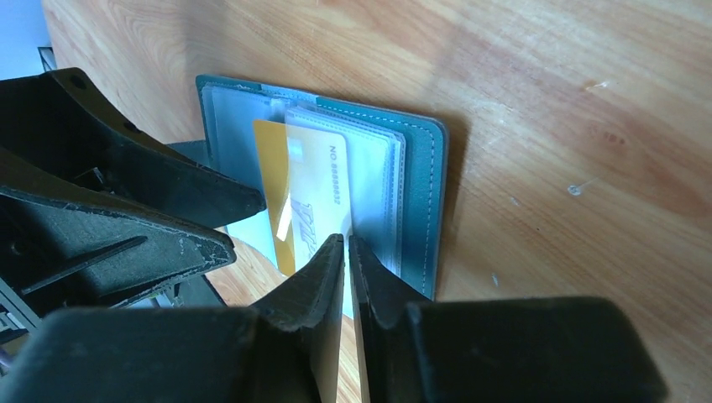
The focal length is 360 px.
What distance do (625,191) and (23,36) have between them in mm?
677

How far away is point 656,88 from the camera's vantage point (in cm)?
7.8

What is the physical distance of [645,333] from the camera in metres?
0.09

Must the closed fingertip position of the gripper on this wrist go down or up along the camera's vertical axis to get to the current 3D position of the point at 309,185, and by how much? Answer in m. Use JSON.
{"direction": "up", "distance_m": 0.024}

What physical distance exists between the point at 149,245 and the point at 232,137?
73 millimetres

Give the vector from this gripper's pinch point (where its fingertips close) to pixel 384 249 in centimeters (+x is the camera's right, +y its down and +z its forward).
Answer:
(1.8, 0.1, -1.0)

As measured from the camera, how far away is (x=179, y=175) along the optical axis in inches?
7.21

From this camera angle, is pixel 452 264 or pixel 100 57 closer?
pixel 452 264

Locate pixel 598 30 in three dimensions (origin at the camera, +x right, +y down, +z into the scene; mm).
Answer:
(56, -39, 81)

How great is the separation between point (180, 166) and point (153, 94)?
0.13m

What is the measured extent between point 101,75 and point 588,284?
16.93 inches

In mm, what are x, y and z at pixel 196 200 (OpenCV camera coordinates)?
(-82, 0, 188)

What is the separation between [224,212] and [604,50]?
0.560ft

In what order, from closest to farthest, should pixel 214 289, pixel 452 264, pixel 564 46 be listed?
pixel 564 46 → pixel 452 264 → pixel 214 289

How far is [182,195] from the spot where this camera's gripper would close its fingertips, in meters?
0.09

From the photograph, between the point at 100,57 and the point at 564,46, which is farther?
the point at 100,57

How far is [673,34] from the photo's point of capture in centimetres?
7.3

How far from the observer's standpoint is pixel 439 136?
0.11 meters

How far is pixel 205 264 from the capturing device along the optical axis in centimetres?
15.0

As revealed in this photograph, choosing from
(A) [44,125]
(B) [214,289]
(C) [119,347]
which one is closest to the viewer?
(C) [119,347]

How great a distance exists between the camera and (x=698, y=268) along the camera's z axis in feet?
0.27

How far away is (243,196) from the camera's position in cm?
18.7

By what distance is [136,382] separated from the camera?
30mm

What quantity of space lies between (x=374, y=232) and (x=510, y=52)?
0.08 m

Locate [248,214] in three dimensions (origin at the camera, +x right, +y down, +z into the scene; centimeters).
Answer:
(-5.5, 0.8, 19.1)

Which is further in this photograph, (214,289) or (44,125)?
(214,289)

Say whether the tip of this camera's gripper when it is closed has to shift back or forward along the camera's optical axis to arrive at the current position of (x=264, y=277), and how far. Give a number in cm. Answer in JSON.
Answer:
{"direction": "forward", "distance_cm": 9.3}
